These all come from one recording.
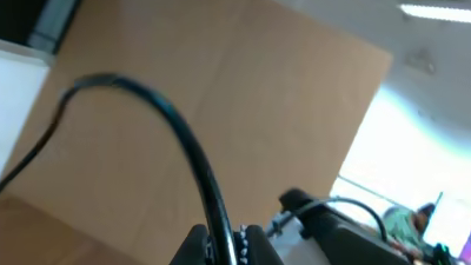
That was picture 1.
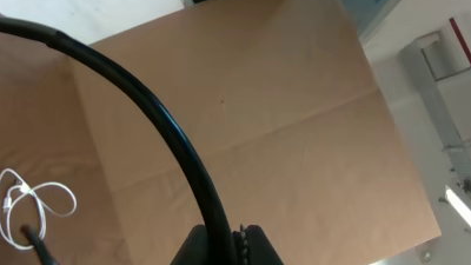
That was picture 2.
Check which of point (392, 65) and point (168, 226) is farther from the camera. Point (392, 65).
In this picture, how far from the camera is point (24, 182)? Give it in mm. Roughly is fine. 655 millimeters.
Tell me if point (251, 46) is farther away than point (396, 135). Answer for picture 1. No.
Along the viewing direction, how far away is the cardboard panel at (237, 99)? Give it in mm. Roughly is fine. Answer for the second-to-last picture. 996 millimeters.
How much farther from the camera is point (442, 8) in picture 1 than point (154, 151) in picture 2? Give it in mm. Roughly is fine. 2001 millimeters.
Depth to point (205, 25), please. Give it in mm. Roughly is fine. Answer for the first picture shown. 991 millimeters.
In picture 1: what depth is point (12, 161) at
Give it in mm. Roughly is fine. 1020 millimeters.
